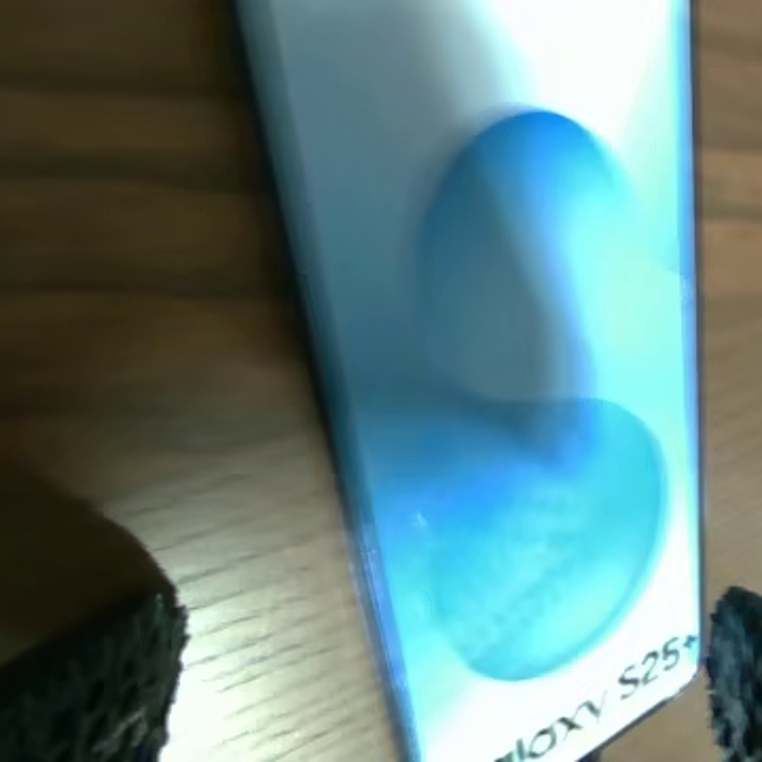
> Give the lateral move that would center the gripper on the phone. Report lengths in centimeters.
Right 0.5 centimeters.
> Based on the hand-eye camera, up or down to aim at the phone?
Up.
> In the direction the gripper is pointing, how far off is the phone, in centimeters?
2.9 centimeters.
